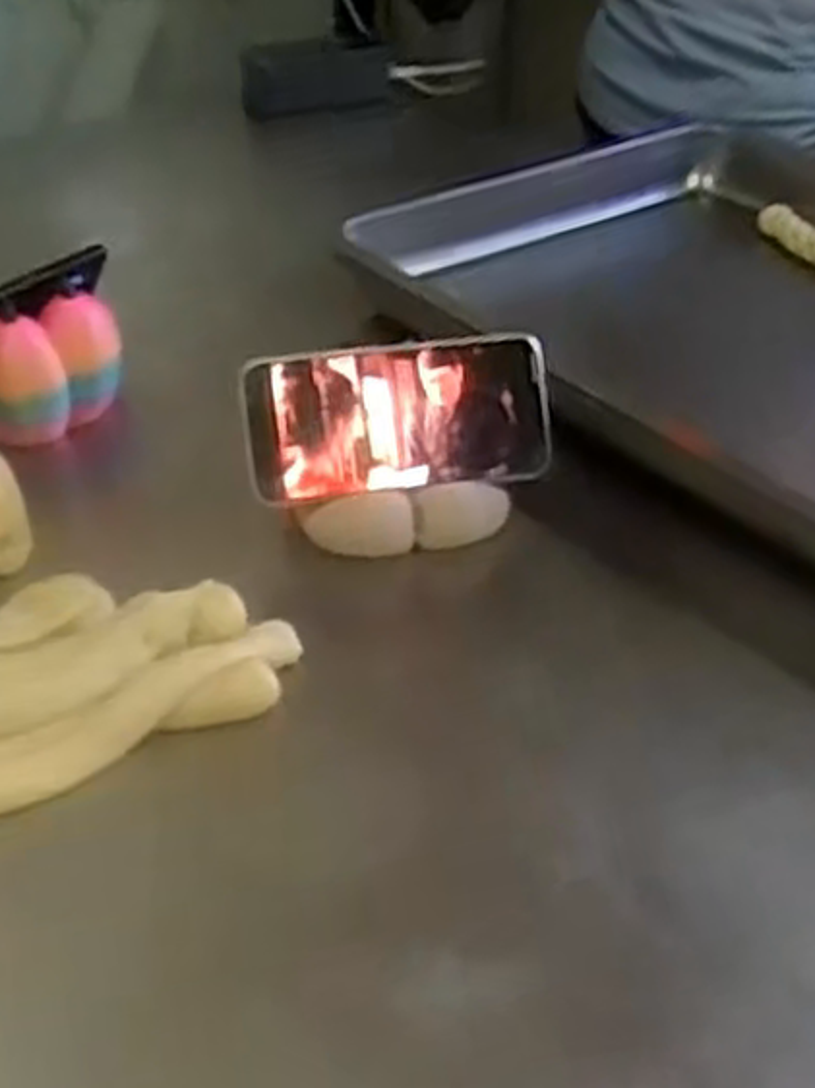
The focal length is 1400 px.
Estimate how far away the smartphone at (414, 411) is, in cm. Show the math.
Edges: (245, 436), (549, 403)
Actual size parallel to the image plane ≈ 15.4 cm
Size in pixels = sqrt((549 - 245)^2 + (436 - 403)^2) = 306 px
Distance from the camera = focal length * actual size / size in pixels = 1400 * 15.4 / 306 = 70.5 cm
